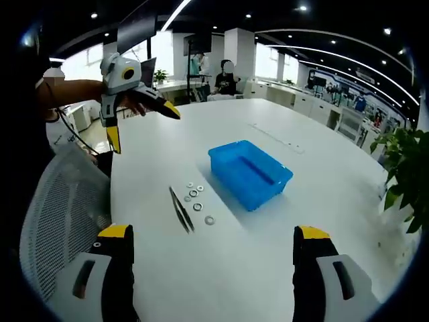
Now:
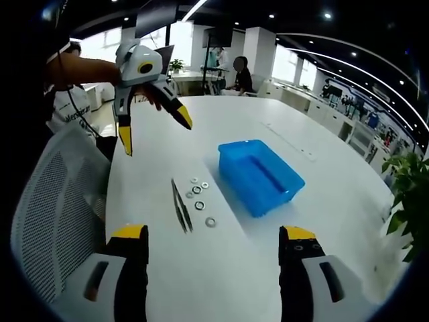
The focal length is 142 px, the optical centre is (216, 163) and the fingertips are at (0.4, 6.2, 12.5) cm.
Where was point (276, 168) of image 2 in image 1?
[265, 164]
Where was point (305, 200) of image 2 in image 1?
[297, 191]
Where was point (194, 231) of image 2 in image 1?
[196, 230]
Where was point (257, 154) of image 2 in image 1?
[245, 154]
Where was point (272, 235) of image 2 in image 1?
[268, 226]
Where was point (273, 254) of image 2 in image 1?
[271, 243]
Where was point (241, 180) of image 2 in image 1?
[233, 179]
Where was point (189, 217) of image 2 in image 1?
[190, 218]
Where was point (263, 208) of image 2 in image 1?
[256, 202]
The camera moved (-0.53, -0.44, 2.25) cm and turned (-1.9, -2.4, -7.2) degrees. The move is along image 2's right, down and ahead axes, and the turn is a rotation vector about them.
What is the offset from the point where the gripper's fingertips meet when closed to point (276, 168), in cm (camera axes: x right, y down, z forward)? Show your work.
Same point in image 1: (265, 164)
Lens distortion: small
Corrected for the turn = (265, 164) rotated by (1.9, 2.4, 7.2) degrees = (271, 166)
Parallax in x = 271 - 276 = -5 px, too small to triangulate
Depth ≈ 30.3 cm
Right of the camera ≈ 13.7 cm
Down from the camera ≈ 1.0 cm
From the fingertips = (right, down, depth) - fingertips = (13.7, 1.0, 30.3) - (0.4, 6.2, 12.5) = (13.3, -5.2, 17.8) cm
Between the fingers? no
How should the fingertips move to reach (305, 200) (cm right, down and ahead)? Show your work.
Same point in image 1: (297, 191)
Lens distortion: too large to triangulate
Depth ≈ 27.1 cm
Right of the camera ≈ 20.6 cm
Down from the camera ≈ 8.5 cm
From the fingertips = (right, down, depth) - fingertips = (20.6, 8.5, 27.1) - (0.4, 6.2, 12.5) = (20.2, 2.3, 14.6) cm
Between the fingers? no
